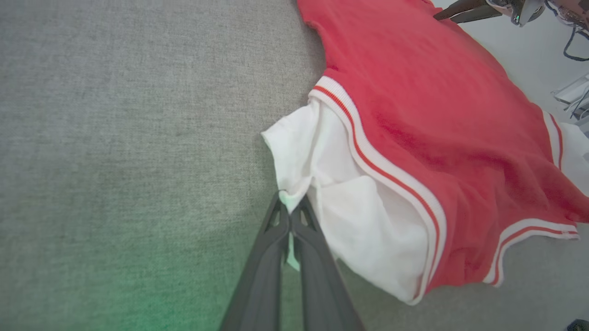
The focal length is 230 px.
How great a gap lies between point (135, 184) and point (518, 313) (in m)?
0.25

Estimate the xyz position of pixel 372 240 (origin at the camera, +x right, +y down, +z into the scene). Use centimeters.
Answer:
(3.5, 3.6, 9.9)

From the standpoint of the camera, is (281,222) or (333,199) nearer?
(281,222)

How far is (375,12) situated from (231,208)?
215mm

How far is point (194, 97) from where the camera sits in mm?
123

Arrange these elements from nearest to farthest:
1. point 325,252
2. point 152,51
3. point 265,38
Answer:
1. point 325,252
2. point 152,51
3. point 265,38

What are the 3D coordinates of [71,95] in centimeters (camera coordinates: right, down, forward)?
(-10.6, -3.1, 10.3)

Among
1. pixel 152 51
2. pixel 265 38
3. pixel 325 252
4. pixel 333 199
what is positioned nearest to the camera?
pixel 325 252

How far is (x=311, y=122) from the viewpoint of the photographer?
4.91 inches

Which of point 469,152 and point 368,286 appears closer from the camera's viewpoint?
point 368,286

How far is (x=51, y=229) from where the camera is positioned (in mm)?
84

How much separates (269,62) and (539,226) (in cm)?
23.6

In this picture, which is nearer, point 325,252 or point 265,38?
point 325,252

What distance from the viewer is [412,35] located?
8.17 inches

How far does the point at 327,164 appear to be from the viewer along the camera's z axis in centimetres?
11.7

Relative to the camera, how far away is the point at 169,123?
0.11m

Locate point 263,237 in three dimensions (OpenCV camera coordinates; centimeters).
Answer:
(-0.9, 2.5, 7.2)

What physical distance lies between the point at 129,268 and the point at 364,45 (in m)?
0.20

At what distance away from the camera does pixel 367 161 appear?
0.416ft

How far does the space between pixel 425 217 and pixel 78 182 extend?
160mm

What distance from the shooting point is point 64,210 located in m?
0.09

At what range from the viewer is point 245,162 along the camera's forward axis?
11.8cm

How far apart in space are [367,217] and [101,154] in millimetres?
122
